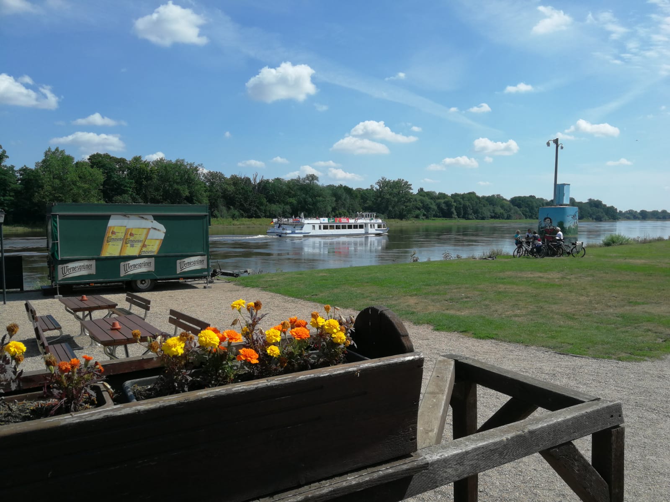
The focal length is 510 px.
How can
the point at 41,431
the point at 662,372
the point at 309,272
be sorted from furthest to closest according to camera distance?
1. the point at 309,272
2. the point at 662,372
3. the point at 41,431

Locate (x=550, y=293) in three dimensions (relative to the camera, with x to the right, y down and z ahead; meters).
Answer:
(4.88, 0.95, 11.45)

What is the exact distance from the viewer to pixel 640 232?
72750 mm

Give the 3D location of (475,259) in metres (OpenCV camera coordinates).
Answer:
(6.22, 0.36, 22.44)

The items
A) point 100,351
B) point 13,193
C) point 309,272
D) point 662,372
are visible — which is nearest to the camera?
point 662,372

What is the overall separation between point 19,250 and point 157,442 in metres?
39.3

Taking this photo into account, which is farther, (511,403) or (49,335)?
(49,335)

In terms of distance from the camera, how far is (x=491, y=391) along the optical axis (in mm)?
4781

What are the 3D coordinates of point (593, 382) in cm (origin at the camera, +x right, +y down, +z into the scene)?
(261, 133, 511)

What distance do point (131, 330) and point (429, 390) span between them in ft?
14.1

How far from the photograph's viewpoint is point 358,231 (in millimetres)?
58719

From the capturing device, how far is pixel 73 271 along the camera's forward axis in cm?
1231

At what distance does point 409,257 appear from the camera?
3017 cm

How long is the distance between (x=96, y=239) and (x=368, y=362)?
12559 mm

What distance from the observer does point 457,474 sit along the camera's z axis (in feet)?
5.60

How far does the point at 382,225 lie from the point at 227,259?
1417 inches

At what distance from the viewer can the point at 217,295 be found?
12.3 metres

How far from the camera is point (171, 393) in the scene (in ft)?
4.95

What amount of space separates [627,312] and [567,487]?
276 inches

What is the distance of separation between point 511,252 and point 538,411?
27591mm

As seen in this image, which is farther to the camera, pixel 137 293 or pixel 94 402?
pixel 137 293

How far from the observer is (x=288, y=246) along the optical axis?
139 ft

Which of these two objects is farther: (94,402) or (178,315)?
(178,315)
